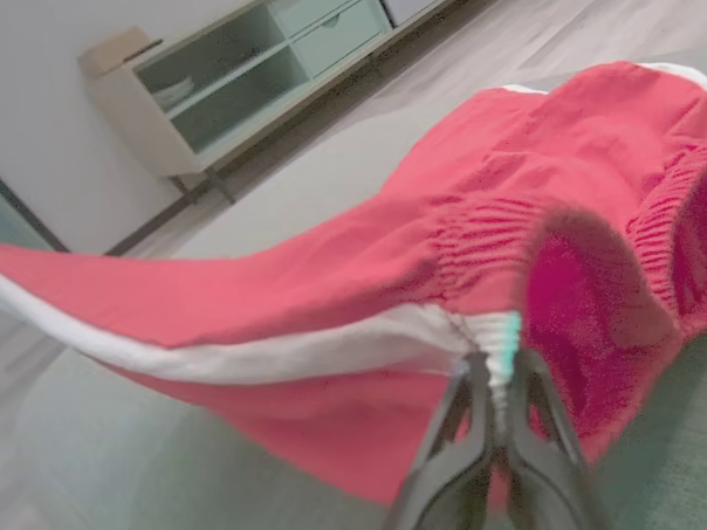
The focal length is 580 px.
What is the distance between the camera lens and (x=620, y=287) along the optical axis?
12.6cm

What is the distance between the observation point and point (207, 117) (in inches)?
88.11

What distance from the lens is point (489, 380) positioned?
91mm

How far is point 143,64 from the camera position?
6.506 feet

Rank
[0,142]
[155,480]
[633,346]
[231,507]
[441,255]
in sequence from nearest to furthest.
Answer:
[441,255]
[633,346]
[231,507]
[155,480]
[0,142]

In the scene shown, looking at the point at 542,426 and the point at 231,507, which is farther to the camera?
the point at 231,507

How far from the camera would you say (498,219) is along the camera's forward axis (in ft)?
0.380

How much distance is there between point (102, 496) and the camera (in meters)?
0.342

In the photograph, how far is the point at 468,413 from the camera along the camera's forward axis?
8.6cm

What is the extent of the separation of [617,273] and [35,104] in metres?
2.322

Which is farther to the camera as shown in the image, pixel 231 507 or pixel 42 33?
pixel 42 33

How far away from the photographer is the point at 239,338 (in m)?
0.148

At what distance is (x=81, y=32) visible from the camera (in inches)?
86.14

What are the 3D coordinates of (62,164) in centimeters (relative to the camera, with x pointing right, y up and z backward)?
(-93.1, 32.0, -219.5)

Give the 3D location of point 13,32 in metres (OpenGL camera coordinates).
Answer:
(-1.017, 0.704, -2.094)

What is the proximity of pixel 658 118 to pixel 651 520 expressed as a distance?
156 mm

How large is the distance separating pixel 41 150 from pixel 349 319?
89.90 inches

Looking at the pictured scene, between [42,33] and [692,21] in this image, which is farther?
[42,33]

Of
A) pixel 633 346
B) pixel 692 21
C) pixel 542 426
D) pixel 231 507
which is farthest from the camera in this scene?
pixel 692 21

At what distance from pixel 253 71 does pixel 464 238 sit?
91.46 inches

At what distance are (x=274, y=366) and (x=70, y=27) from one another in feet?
7.694

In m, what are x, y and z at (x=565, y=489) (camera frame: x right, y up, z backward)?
(0.026, -0.028, -0.066)

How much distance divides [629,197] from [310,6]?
2.283 meters
